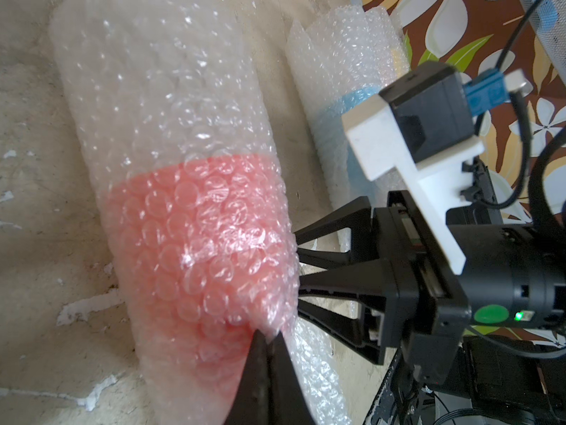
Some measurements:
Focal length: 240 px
From the lens, the spot at pixel (300,124) is about 30.7cm away.
The direct distance between the spot at pixel (300,124) and the spot at pixel (18,145) works out to 26.2cm.
The depth of the spot at pixel (18,145) is 10.8cm.
Seen from the camera, the spot at pixel (420,155) lies at a depth of 11.1cm.
The spot at pixel (542,408) has a depth from the camera of 28.4cm.
The spot at pixel (501,39) is at a depth of 50.3cm.
From the lens, the spot at pixel (347,78) is about 25.8cm away.
